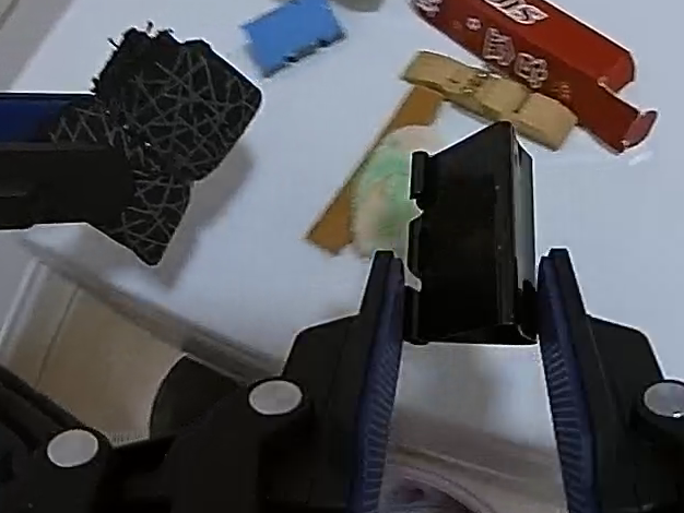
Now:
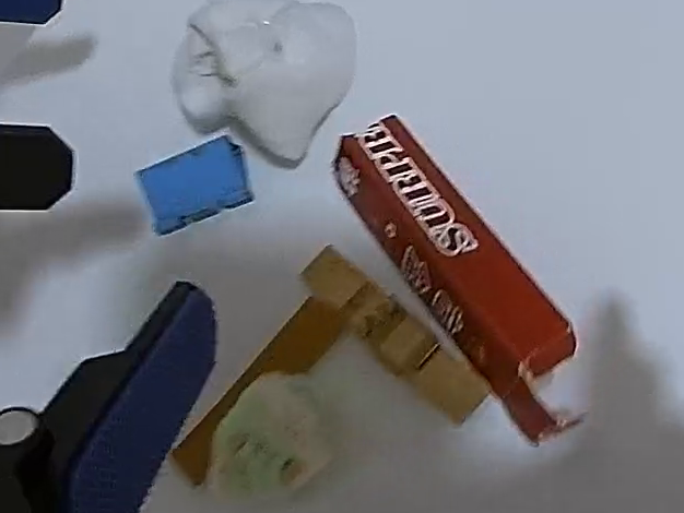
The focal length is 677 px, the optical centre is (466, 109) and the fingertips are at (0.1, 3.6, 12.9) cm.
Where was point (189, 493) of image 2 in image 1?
[328, 267]
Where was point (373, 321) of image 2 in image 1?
[472, 86]
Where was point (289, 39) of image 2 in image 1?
out of view
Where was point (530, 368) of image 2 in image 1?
[607, 84]
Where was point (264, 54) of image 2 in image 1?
out of view
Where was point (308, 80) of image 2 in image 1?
out of view
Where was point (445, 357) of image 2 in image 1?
[535, 100]
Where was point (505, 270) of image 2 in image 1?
[571, 26]
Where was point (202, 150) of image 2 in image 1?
[299, 1]
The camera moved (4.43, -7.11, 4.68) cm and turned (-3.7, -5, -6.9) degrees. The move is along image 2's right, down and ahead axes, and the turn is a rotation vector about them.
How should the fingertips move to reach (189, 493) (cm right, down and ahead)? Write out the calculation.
In image 1: (328, 267)
Lens distortion: too large to triangulate
Depth: about 14.4 cm
Right of the camera: about -7.2 cm
Down from the camera: about 10.0 cm
From the fingertips = (right, down, depth) - fingertips = (-7.2, 10.0, 14.4) - (0.1, 3.6, 12.9) = (-7.3, 6.4, 1.5) cm
Between the fingers? no
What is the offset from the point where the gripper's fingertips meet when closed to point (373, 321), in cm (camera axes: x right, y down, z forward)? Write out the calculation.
In image 1: (472, 86)
Lens distortion: small
Corrected for the turn = (472, 86) rotated by (3.7, 5, 6.9) degrees = (537, 46)
Disparity in y = 46 - 321 = -275 px
Pixels from centre = 46 - 109 = -63 px
Depth = (focal length * move down - pixels from centre * move ahead) / disparity = (677 * (-7.11) - (-63) * 4.68) / (-275) = (-4813.47 - (-294.84)) / (-275) = -4518.63 / (-275) = 16.4 cm
Right of the camera: about -2.4 cm
Down from the camera: about 5.4 cm
From the fingertips = (right, down, depth) - fingertips = (-2.4, 5.4, 16.4) - (0.1, 3.6, 12.9) = (-2.5, 1.8, 3.5) cm
Between the fingers? no
